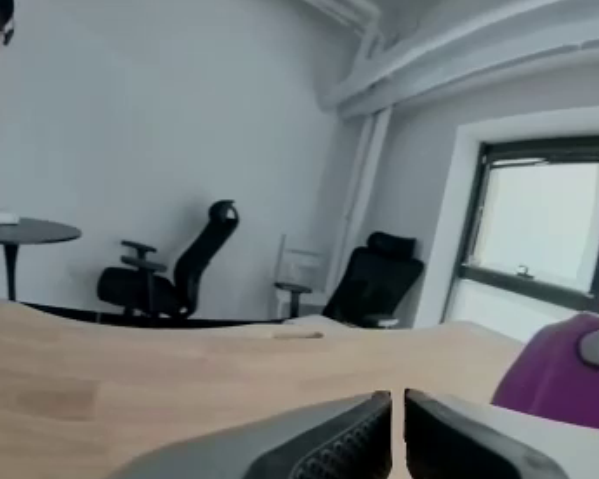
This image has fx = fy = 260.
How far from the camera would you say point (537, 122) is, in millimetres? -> 925 millimetres
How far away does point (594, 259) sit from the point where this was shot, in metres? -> 0.716 metres
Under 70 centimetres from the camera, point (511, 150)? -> no
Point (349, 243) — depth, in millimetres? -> 1892 millimetres
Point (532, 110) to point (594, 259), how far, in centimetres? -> 81.7 centimetres
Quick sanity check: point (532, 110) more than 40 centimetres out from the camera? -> yes
